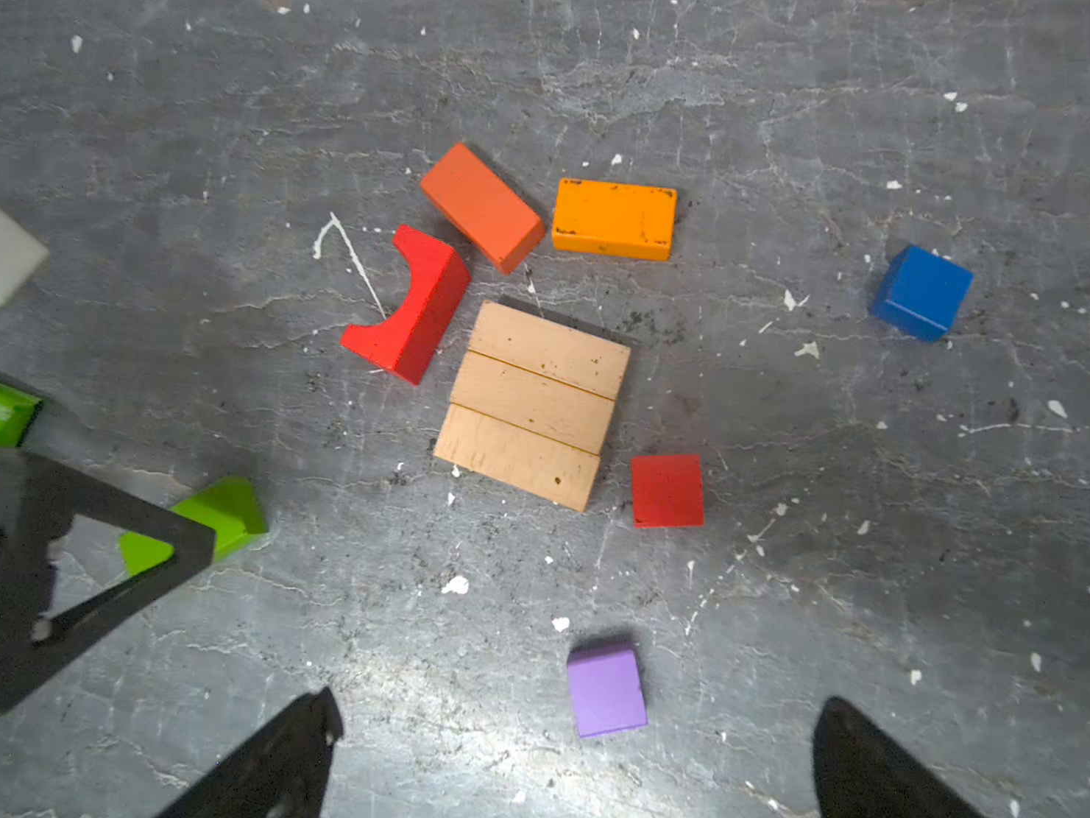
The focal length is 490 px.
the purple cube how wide 3.0 centimeters.
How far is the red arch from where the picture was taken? 22.4 centimeters.
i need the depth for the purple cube 21.0 centimeters.
